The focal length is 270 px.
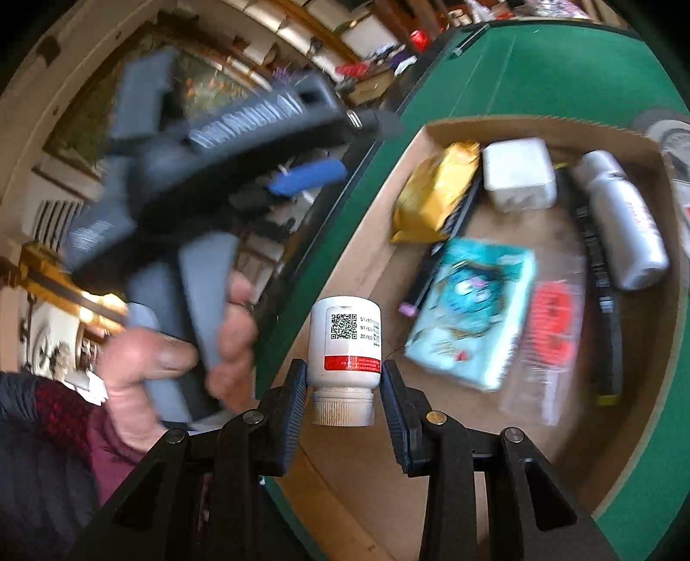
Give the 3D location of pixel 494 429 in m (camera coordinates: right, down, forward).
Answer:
(0.077, 0.066, 0.104)

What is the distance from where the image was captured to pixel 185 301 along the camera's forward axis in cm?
10.1

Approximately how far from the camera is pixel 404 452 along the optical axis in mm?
64

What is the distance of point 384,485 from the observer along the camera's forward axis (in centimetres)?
12.9

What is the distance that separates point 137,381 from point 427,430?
0.374 feet

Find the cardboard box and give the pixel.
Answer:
(538, 124)

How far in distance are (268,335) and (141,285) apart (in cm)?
19.8

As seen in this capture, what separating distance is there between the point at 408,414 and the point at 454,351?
0.174 ft

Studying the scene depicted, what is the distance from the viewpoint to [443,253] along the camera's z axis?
0.140m

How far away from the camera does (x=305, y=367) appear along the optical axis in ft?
0.367

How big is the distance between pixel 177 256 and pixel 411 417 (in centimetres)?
11.1

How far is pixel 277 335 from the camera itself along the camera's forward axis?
273 millimetres

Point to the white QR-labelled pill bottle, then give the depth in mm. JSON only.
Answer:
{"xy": [346, 346], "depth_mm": 107}

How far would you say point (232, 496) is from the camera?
4.2 cm

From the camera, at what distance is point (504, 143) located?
131 millimetres

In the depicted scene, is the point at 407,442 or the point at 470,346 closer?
the point at 407,442

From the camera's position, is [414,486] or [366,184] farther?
[366,184]

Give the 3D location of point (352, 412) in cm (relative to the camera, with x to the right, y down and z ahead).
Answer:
(0.5, 4.5, 9.7)

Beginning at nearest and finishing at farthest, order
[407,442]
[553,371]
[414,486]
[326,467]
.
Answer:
1. [407,442]
2. [553,371]
3. [414,486]
4. [326,467]
